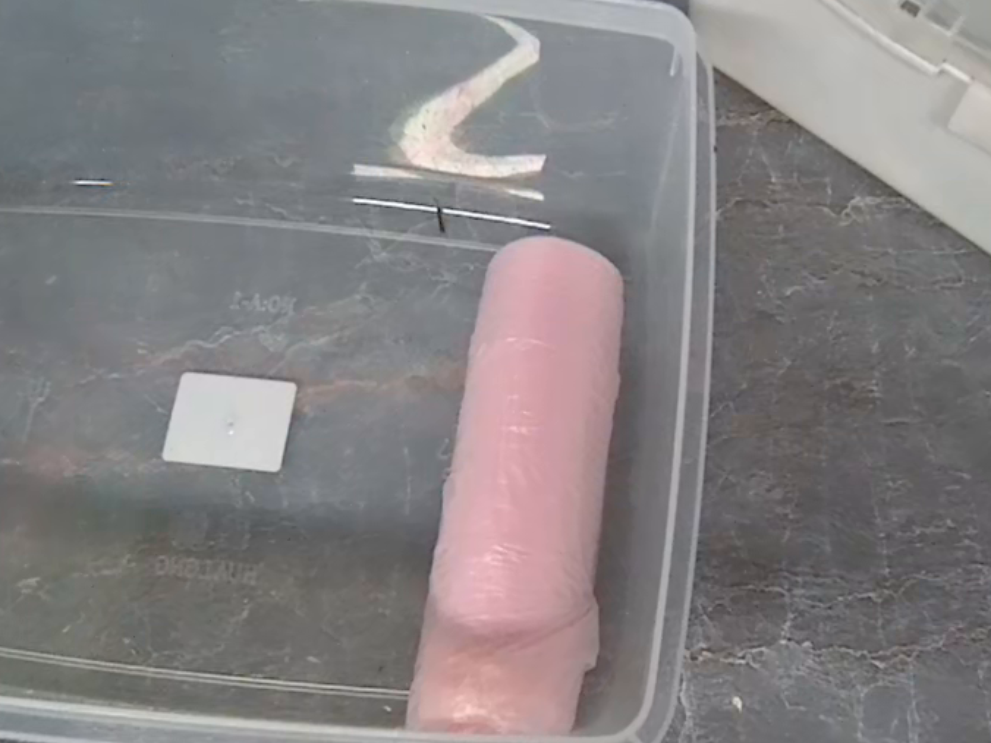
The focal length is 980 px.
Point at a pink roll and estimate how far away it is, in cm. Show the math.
Position in the image: (524, 469)
Edges: (493, 734), (576, 244)
Span in pixels = sqrt((576 - 493)**2 + (734 - 244)**2) = 497 px
Actual span ~ 14.1 cm
Depth = focal length * actual span / span in pixels = 980 * 14.1 / 497 = 27.8 cm
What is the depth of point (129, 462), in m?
0.333
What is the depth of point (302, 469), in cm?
33.2
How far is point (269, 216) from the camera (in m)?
0.364
